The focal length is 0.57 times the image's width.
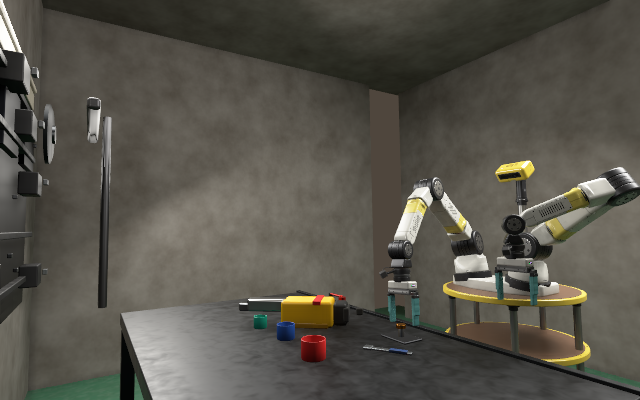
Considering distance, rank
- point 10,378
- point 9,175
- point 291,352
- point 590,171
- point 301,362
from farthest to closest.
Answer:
1. point 590,171
2. point 10,378
3. point 9,175
4. point 291,352
5. point 301,362

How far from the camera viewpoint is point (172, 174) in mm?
3451

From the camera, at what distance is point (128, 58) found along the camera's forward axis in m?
3.323

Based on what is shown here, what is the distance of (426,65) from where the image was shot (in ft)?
13.824

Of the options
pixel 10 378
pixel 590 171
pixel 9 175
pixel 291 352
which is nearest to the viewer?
pixel 291 352

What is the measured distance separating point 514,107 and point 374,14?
5.531ft

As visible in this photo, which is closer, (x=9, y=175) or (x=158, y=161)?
(x=9, y=175)

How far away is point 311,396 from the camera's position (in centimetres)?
92.7

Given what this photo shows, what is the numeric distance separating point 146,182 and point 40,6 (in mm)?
1535

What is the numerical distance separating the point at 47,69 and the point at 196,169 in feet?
4.549

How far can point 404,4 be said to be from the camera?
3.045 metres

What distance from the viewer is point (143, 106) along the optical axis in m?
3.360

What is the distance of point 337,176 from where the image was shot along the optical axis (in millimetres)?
4422

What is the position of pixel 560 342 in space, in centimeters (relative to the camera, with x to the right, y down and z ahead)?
(104.5, 61.9, 162.0)

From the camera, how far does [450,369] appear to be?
1087 mm

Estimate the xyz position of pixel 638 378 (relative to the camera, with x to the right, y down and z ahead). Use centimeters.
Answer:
(240.1, 134.6, 281.1)

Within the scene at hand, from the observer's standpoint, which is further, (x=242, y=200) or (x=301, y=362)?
(x=242, y=200)

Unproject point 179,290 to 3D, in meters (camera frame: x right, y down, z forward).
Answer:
(-1.286, 0.828, 3.413)

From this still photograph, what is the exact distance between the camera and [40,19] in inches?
113.96

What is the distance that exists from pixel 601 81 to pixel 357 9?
82.42 inches

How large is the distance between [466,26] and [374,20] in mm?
864

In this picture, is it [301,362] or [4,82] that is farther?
[4,82]

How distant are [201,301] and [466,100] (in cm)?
350.7
